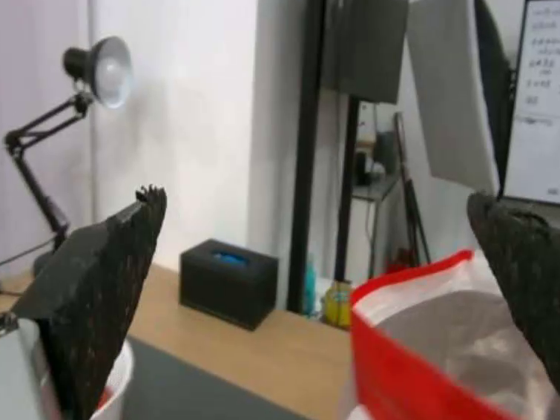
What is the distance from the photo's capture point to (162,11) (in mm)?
919

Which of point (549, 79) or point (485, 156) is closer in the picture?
point (485, 156)

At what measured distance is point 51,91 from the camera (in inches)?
42.61

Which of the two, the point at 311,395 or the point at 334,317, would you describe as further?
the point at 334,317

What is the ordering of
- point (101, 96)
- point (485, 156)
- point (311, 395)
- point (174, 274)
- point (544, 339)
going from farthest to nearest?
point (485, 156) → point (174, 274) → point (101, 96) → point (311, 395) → point (544, 339)

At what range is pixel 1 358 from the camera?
0.065m

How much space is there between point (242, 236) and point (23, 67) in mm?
816

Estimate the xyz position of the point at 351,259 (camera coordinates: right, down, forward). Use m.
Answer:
(0.383, 0.197, 1.914)

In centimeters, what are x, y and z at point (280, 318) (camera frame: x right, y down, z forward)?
(0.4, 19.2, 85.2)

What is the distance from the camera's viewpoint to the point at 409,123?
2.745m

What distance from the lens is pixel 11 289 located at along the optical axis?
82.8 centimetres

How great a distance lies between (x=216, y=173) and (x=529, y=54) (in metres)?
2.274

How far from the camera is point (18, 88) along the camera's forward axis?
1.122 metres

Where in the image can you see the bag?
(434, 350)

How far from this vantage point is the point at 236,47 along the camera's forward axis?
0.850 m

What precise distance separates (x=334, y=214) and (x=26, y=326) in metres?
1.499

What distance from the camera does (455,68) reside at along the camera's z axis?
1.512 meters

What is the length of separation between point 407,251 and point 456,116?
139.7 centimetres
